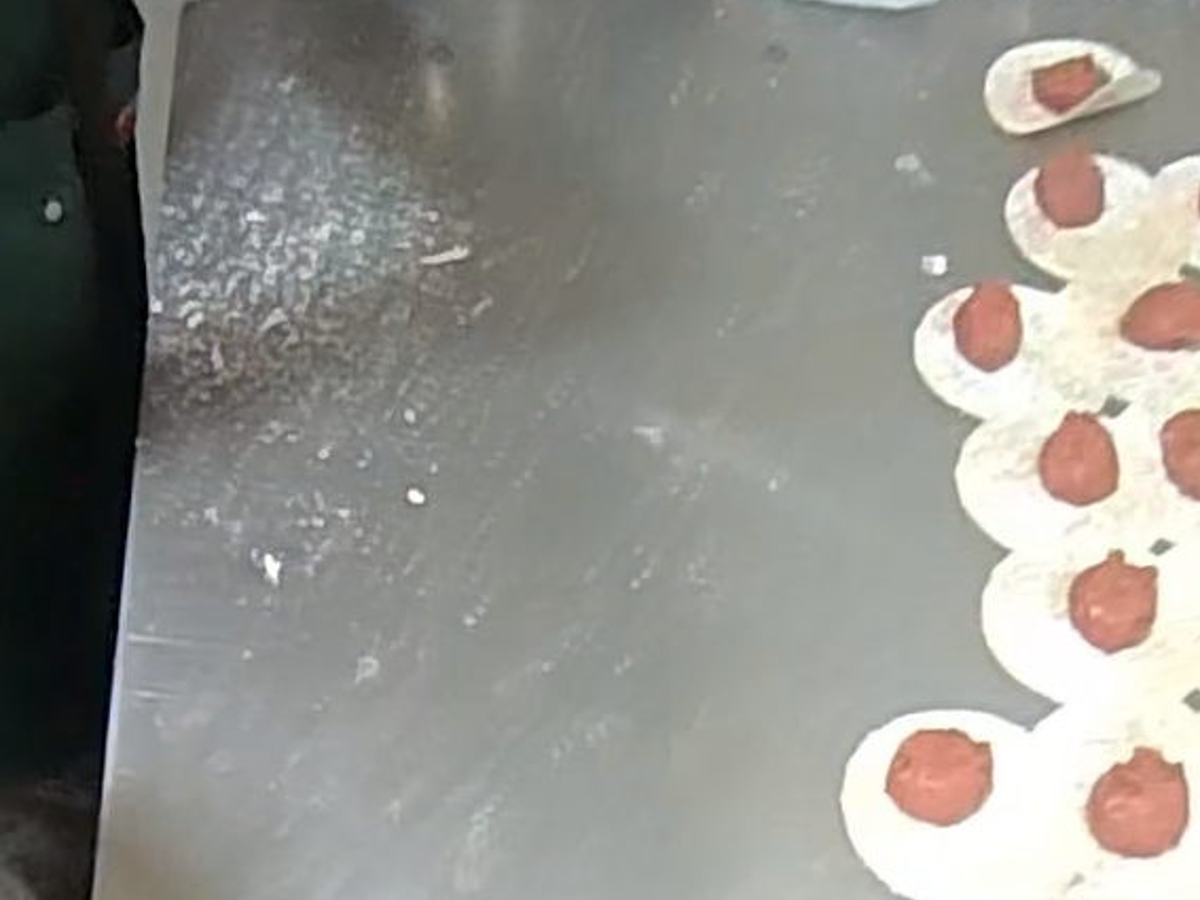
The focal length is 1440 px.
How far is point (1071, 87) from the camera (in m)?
0.729
